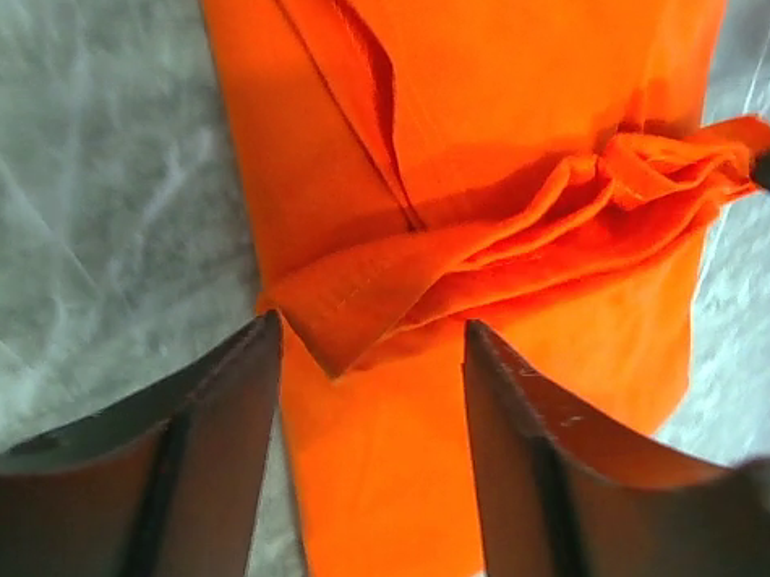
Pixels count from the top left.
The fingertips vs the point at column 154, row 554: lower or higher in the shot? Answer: higher
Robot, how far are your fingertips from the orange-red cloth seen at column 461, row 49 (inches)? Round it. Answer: roughly 3 inches
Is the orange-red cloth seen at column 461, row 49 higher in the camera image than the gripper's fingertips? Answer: yes
